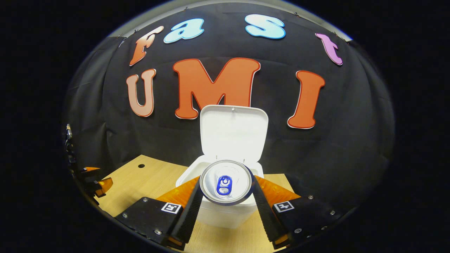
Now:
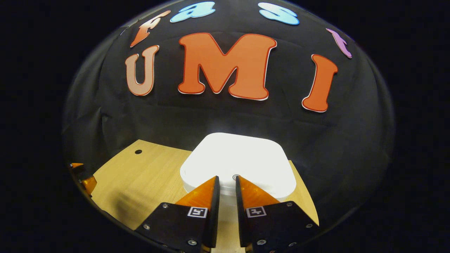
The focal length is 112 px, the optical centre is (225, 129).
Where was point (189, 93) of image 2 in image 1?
[185, 118]
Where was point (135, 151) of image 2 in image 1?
[138, 165]
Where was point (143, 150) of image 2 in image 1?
[146, 164]
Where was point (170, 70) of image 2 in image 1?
[167, 95]
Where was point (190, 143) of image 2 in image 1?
[187, 160]
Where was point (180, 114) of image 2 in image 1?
[178, 135]
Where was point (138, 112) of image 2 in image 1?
[141, 130]
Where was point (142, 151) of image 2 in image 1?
[145, 165]
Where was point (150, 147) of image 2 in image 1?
[152, 162]
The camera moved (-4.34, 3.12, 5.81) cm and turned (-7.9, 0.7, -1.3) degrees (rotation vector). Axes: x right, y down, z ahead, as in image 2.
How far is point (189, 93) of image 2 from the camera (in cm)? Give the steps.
Same point in image 1: (185, 118)
Lens distortion: too large to triangulate
Estimated depth ~ 40.6 cm
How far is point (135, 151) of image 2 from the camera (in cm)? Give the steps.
Same point in image 1: (138, 165)
Lens distortion: too large to triangulate
Estimated depth ~ 53.4 cm
